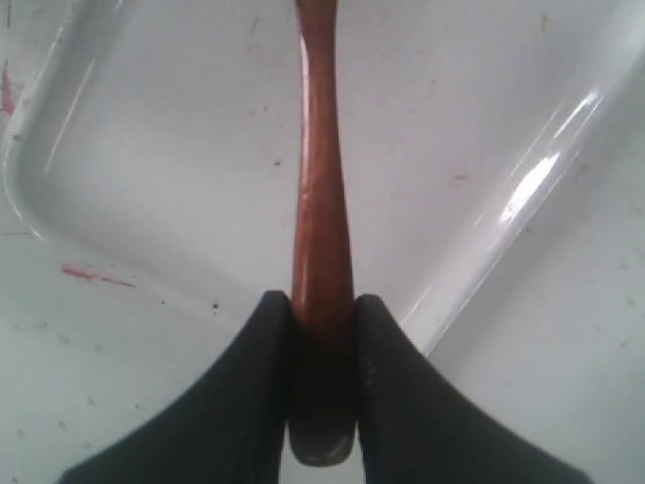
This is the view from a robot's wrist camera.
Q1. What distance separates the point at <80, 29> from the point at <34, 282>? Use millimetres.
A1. 112mm

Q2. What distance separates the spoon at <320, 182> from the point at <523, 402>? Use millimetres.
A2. 201mm

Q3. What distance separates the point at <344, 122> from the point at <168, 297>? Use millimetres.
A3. 114mm

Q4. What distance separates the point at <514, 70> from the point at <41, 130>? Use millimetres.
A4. 202mm

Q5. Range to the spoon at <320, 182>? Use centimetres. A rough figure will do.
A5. 11cm

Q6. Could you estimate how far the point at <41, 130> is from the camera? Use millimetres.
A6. 210mm

